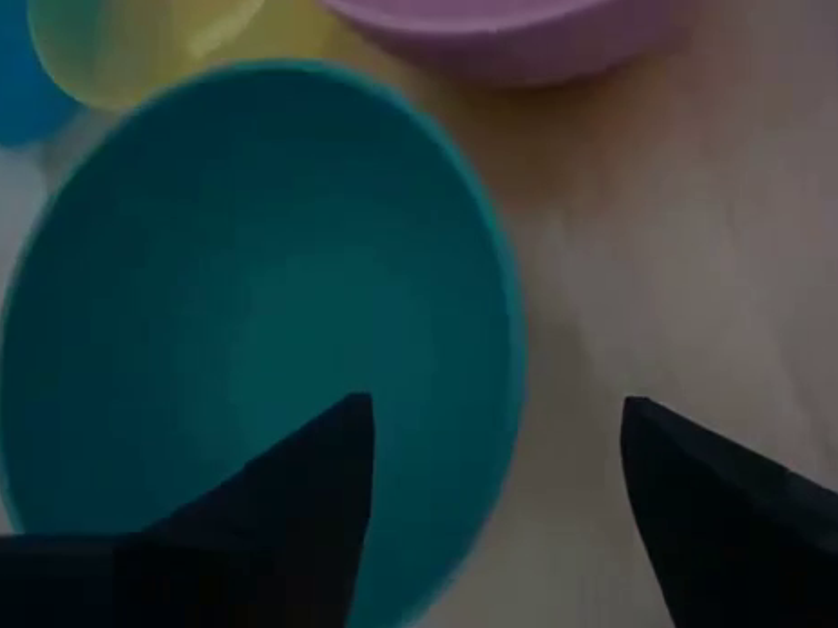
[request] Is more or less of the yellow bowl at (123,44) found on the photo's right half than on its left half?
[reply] less
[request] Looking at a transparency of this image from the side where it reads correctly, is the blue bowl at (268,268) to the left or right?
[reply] left
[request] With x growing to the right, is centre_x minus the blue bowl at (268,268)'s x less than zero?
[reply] no
